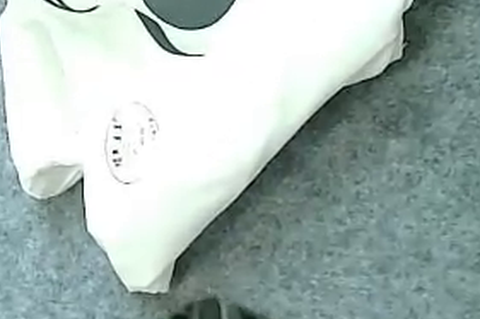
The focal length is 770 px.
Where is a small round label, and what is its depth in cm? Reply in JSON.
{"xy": [132, 130], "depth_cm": 24.4}
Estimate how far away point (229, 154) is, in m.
0.23
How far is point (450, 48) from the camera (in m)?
0.25
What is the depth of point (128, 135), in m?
0.24
